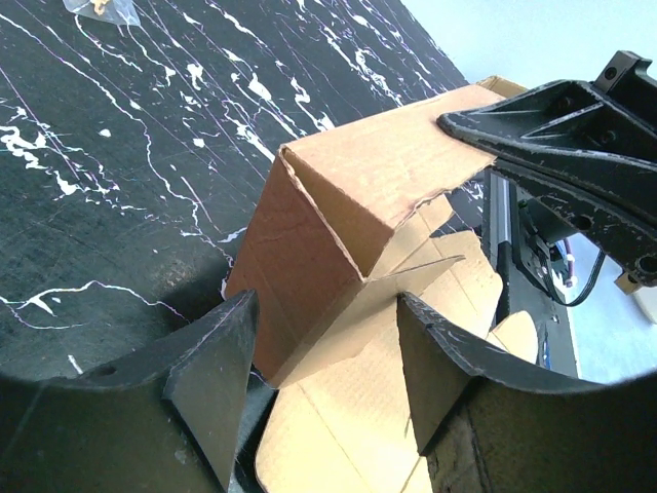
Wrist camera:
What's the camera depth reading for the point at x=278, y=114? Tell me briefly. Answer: Its depth is about 283 millimeters.
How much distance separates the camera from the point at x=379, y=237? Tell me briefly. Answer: It's about 125 millimeters away.
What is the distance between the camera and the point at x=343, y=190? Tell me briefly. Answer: Its depth is about 130 millimeters.
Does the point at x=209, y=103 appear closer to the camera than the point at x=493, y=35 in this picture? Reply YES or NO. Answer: YES.
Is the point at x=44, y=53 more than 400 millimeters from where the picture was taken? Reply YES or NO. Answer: NO.
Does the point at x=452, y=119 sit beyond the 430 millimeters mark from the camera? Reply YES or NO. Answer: NO.
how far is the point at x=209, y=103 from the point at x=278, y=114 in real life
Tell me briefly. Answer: I get 55 millimeters.
